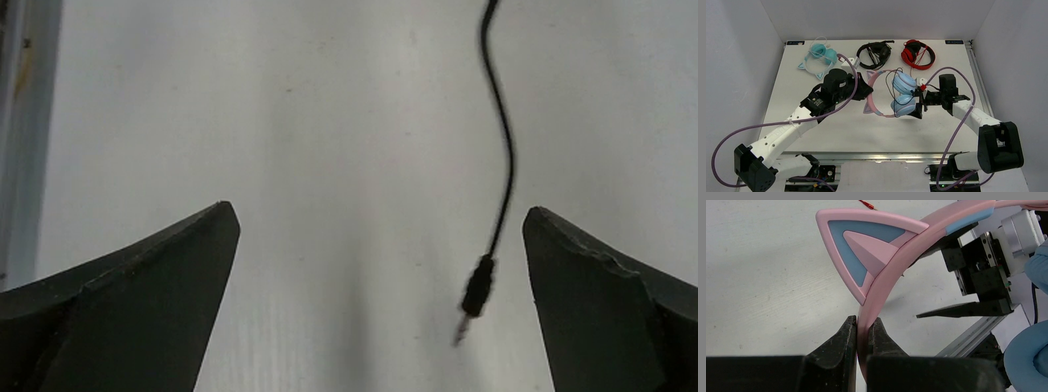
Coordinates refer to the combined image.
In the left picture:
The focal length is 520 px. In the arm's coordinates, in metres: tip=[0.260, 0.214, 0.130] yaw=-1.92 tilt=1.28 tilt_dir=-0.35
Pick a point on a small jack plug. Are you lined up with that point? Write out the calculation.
Small jack plug: at (473, 294)
Spot straight below the gripper: (383, 285)
Error right in the picture ≈ 0.044 m
Error up in the picture ≈ -0.004 m
Picture right, in the arm's axes = (cos(yaw), sin(yaw)) = (cos(-1.92), sin(-1.92)) = (-0.342, -0.940)
Picture up, in the arm's axes = (-sin(yaw), cos(yaw)) = (0.940, -0.342)
Move = error right * picture right + error up * picture up = 0.044 * (-0.342, -0.940) + (-0.004) * (0.940, -0.342) = (-0.019, -0.040) m
New position = tip + move = (0.260, 0.214) + (-0.019, -0.040) = (0.241, 0.174) m
Distance to move = sqrt((-0.019)^2 + (-0.040)^2) = 0.044 m
Lined up (within 0.02 m)? 0.044 >= 0.02, so no
